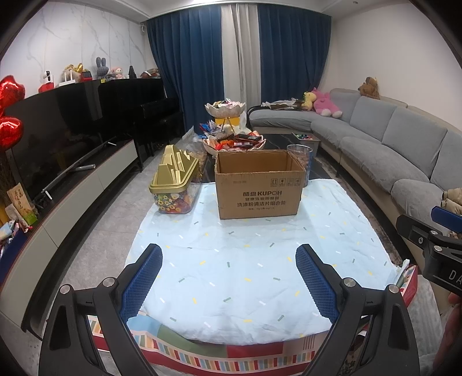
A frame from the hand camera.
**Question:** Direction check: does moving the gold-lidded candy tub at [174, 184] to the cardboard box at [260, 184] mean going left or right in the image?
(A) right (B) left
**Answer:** A

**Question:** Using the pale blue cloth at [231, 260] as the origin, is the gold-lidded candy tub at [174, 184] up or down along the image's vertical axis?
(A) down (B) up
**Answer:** B

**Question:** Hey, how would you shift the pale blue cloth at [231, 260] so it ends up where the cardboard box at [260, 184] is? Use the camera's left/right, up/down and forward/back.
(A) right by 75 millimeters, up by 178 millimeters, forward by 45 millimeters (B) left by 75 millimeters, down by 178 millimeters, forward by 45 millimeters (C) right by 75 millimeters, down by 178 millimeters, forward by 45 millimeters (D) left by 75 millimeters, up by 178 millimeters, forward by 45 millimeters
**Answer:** A

